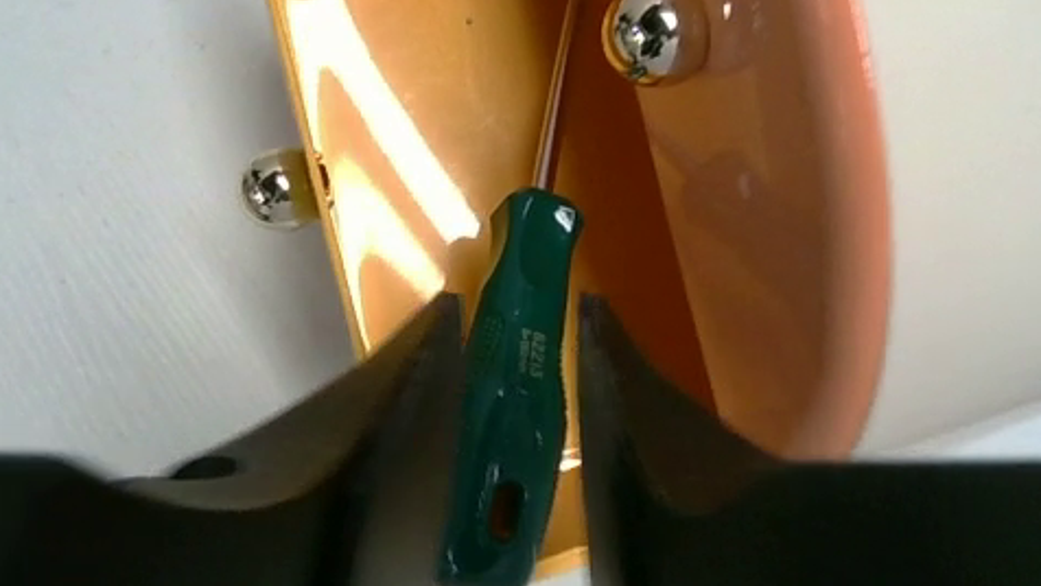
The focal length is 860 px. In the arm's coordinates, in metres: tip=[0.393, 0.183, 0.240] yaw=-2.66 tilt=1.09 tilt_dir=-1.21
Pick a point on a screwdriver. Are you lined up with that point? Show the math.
Screwdriver: pixel (512, 403)
Where the gripper would land if lowered straight down: (486, 325)
Error right in the picture: about 0.005 m
Error up in the picture: about -0.016 m
Picture right, in the arm's axes = (cos(yaw), sin(yaw)) = (cos(-2.66), sin(-2.66)) = (-0.886, -0.463)
Picture up, in the arm's axes = (-sin(yaw), cos(yaw)) = (0.463, -0.886)
Move = error right * picture right + error up * picture up = 0.005 * (-0.886, -0.463) + (-0.016) * (0.463, -0.886) = (-0.012, 0.012) m
Target = tip + move = (0.393, 0.183) + (-0.012, 0.012) = (0.381, 0.195) m
Length of the move = sqrt((-0.012)^2 + 0.012^2) = 0.017 m
Lined up (within 0.02 m)? 0.017 < 0.02, so yes
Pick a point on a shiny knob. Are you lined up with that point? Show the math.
Shiny knob: pixel (657, 25)
Where the gripper would land if lowered straight down: (486, 325)
Error right in the picture: about 0.030 m
Error up in the picture: about 0.061 m
Picture right, in the arm's axes = (cos(yaw), sin(yaw)) = (cos(-2.66), sin(-2.66)) = (-0.886, -0.463)
Picture up, in the arm's axes = (-sin(yaw), cos(yaw)) = (0.463, -0.886)
Move = error right * picture right + error up * picture up = 0.030 * (-0.886, -0.463) + 0.061 * (0.463, -0.886) = (0.002, -0.068) m
Target = tip + move = (0.393, 0.183) + (0.002, -0.068) = (0.395, 0.115) m
Length of the move = sqrt(0.002^2 + (-0.068)^2) = 0.068 m
Lined up (within 0.02 m)? 0.068 >= 0.02, so no
